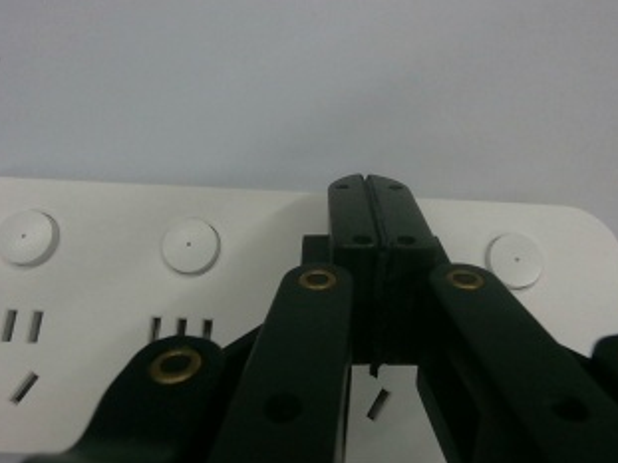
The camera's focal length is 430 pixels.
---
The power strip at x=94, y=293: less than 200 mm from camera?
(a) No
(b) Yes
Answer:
(b) Yes
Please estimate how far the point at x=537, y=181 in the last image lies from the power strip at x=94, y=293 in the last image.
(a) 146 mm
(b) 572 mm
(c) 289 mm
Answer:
(a) 146 mm
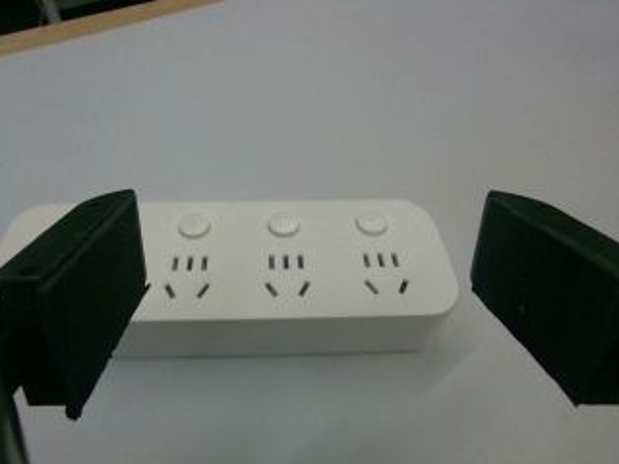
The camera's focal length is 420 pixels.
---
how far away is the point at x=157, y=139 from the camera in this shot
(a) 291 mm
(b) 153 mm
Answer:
(a) 291 mm
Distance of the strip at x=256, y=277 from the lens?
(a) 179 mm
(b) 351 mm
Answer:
(a) 179 mm
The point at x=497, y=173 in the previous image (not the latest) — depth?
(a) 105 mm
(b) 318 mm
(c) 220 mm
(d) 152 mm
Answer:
(d) 152 mm
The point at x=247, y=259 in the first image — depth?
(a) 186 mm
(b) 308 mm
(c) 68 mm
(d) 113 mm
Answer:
(d) 113 mm
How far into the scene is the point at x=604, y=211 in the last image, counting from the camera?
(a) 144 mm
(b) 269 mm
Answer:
(b) 269 mm
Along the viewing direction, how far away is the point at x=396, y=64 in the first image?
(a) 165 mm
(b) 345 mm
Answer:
(a) 165 mm
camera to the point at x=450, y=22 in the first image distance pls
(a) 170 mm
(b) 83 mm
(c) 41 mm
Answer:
(a) 170 mm
